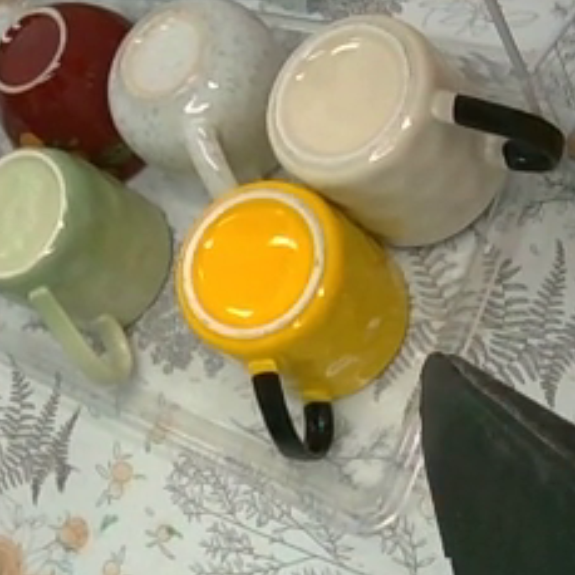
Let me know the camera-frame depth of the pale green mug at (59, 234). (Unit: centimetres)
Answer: 49.7 cm
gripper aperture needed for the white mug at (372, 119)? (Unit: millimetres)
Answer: 76 mm
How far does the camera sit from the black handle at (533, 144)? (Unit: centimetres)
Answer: 42.1 cm
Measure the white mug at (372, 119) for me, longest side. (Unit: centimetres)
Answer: 11.6 cm
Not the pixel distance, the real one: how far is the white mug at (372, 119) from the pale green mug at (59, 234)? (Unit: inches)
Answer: 6.6 in
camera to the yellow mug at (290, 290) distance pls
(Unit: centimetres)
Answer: 42.3 cm
